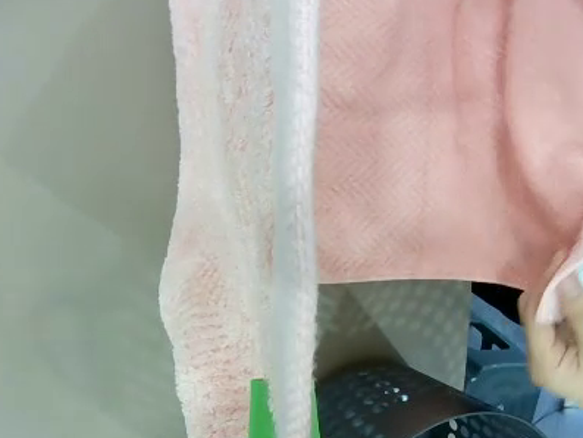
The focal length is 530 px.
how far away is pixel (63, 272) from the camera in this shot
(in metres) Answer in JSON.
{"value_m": 0.469}
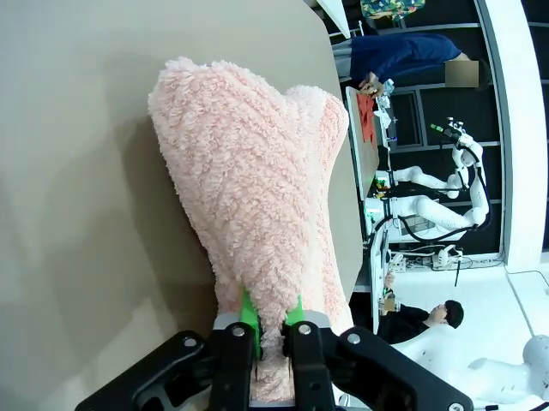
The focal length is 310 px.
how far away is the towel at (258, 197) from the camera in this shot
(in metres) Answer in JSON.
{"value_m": 0.138}
